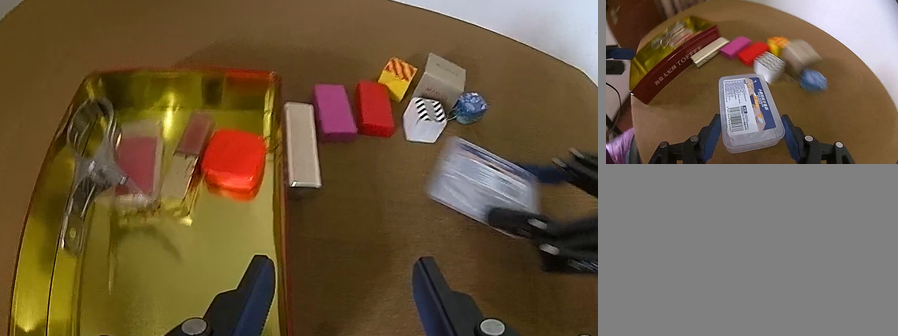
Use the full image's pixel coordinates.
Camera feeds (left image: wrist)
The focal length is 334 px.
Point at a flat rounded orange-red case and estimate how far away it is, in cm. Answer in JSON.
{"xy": [233, 161], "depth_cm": 24.6}
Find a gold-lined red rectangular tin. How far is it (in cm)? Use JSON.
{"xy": [159, 287], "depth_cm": 19.8}
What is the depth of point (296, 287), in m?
0.224
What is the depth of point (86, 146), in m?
0.210
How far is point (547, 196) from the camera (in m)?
0.337
